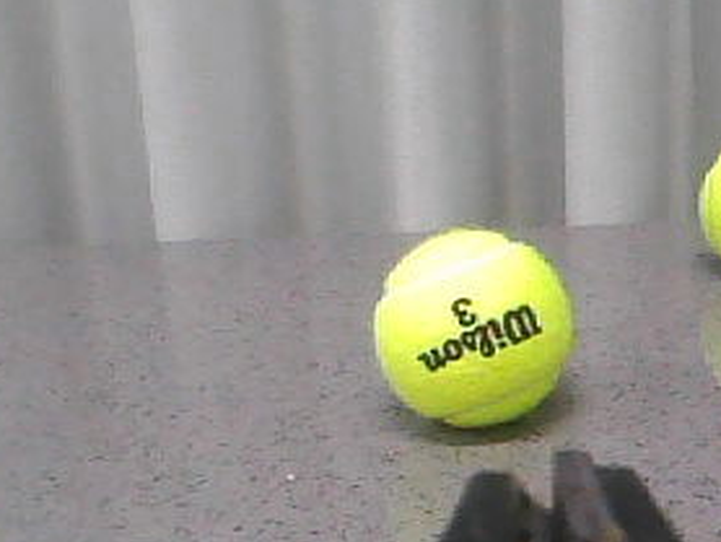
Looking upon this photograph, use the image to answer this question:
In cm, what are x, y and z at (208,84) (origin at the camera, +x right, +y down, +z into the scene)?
(-8.3, -10.3, 72.5)

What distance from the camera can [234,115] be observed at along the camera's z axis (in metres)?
0.735

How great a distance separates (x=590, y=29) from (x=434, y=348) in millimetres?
323

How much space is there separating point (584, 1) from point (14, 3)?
0.314 metres

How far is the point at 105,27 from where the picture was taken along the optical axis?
2.383 ft

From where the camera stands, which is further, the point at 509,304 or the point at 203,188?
the point at 203,188

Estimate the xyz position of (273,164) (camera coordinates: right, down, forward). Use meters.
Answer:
(-0.049, -0.062, 0.750)

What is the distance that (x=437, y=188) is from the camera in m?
0.723

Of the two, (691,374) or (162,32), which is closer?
(691,374)

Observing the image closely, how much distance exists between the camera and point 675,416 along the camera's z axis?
1.433 feet

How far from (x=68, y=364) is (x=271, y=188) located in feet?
0.750

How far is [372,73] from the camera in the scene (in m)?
0.717

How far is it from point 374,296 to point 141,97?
0.206 meters

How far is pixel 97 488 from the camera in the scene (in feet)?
1.398

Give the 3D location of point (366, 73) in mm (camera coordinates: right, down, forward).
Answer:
(4, -110, 719)

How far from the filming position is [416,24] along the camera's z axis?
0.694 metres

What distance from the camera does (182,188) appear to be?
73.5 centimetres

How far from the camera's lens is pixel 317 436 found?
0.450m

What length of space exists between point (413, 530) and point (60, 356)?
0.776 feet

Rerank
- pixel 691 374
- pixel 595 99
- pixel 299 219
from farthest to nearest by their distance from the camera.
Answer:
pixel 299 219 > pixel 595 99 > pixel 691 374

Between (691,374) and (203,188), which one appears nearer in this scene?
(691,374)

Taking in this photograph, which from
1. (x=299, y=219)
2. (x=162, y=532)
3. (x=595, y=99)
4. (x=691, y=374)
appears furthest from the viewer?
(x=299, y=219)

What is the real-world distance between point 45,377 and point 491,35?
32.2 centimetres
